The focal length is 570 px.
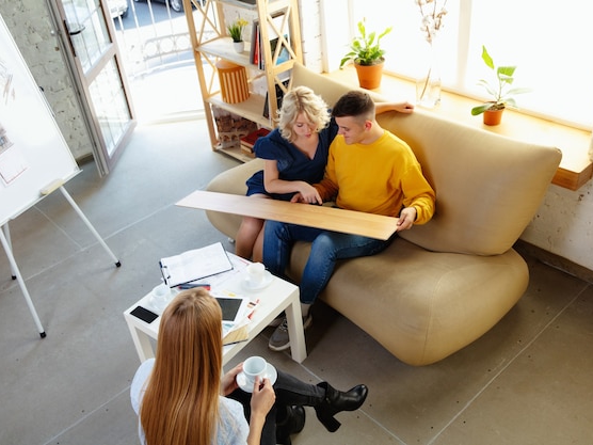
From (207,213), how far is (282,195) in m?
0.56

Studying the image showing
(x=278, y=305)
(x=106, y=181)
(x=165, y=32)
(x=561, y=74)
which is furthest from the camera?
(x=165, y=32)

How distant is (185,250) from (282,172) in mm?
896

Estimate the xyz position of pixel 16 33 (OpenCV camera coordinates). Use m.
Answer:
(-1.86, -1.25, 3.76)

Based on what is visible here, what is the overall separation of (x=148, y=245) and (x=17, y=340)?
879 millimetres

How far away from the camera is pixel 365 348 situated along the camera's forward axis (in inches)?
101

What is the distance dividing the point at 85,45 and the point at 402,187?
263 centimetres

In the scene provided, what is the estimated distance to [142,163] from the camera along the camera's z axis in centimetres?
425

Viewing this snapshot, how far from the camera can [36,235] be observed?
141 inches

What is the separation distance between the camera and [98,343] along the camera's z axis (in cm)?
275

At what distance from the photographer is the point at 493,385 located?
2341mm

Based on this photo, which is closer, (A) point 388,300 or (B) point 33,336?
(A) point 388,300

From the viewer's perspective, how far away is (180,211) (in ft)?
12.0

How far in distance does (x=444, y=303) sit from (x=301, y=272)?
0.68 metres

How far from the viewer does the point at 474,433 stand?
2.16 metres

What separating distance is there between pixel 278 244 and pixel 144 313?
2.23 feet

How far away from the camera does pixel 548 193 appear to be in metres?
2.77

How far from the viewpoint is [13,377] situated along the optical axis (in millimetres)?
2622

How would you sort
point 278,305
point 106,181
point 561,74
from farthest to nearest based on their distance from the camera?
point 106,181, point 561,74, point 278,305

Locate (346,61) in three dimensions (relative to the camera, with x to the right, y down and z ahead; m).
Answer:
(0.30, -0.98, 3.48)

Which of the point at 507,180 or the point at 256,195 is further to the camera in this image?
the point at 256,195

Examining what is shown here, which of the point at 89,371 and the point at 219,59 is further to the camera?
the point at 219,59

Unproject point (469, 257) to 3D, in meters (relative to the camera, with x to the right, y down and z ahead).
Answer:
(0.74, 0.15, 2.45)
